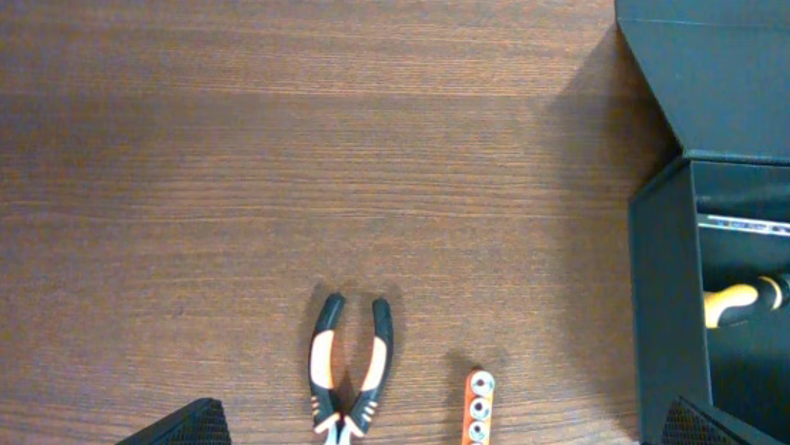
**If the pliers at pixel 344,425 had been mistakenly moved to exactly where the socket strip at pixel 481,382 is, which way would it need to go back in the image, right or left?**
left

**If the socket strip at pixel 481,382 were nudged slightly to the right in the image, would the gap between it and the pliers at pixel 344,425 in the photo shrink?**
no

